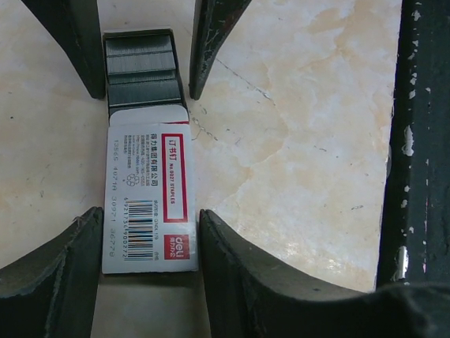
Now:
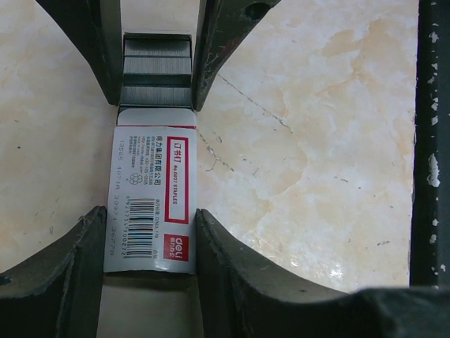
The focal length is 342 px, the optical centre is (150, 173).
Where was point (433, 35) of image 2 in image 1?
[415, 13]
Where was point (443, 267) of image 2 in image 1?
[411, 229]
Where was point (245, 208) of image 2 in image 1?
[227, 174]
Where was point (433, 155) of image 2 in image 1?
[408, 127]
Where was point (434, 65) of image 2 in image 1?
[415, 42]
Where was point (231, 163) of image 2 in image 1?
[215, 133]
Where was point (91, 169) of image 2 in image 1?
[80, 138]
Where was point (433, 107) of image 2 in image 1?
[412, 81]
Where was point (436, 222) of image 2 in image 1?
[407, 188]
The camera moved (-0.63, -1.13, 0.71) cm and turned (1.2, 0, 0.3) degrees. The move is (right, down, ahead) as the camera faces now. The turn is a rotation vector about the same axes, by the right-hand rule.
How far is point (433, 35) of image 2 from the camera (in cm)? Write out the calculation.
Match in image 1: (415, 13)
Lens distortion: small
With the camera's turn undone = (415, 13) rotated by (-1.2, 0, -0.3) degrees = (412, 20)
Disparity in x = 412 - 433 = -21 px
Pixels from centre = 412 - 150 = 262 px
Depth = (focal length * move right - pixels from centre * move ahead) / disparity = (342 * (-0.63) - 262 * 0.71) / (-21) = (-215.46 - 186.02) / (-21) = -401.48 / (-21) = 19.1 cm
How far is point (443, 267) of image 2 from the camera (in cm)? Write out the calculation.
Match in image 1: (411, 229)
Lens distortion: too large to triangulate
Estimated depth ≈ 13.5 cm
